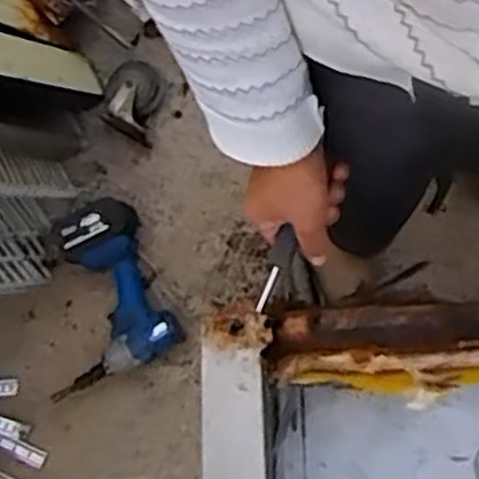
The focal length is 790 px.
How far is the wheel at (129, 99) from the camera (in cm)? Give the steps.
Opposite edges: (145, 61), (123, 136)
Physical span ≈ 13.1 cm
Apparent span = sqrt((145 - 123)^2 + (136 - 61)^2) = 78 px
Depth = focal length * physical span / apparent span = 790 * 13.1 / 78 = 132.7 cm
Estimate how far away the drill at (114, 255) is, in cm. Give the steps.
Opposite edges: (105, 196), (104, 377)
Physical span ≈ 28.3 cm
Apparent span = sqrt((105 - 104)^2 + (377 - 196)^2) = 181 px
Depth = focal length * physical span / apparent span = 790 * 28.3 / 181 = 123.5 cm
